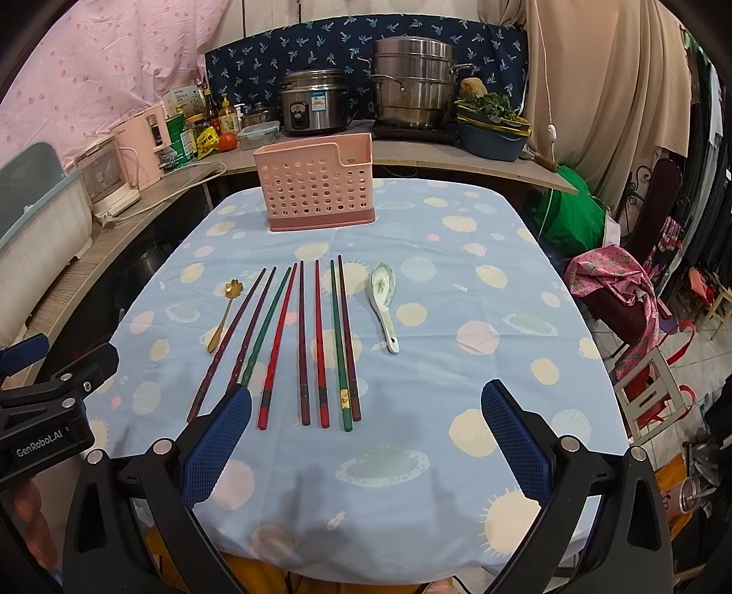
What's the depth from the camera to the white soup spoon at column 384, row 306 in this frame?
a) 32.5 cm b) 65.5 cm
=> a
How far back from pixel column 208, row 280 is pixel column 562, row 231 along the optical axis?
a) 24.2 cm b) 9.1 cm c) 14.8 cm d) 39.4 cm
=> d
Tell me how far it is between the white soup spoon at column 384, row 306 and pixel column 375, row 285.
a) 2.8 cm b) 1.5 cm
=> a
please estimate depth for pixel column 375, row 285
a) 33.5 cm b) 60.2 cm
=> a
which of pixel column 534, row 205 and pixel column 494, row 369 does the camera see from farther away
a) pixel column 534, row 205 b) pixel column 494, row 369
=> a
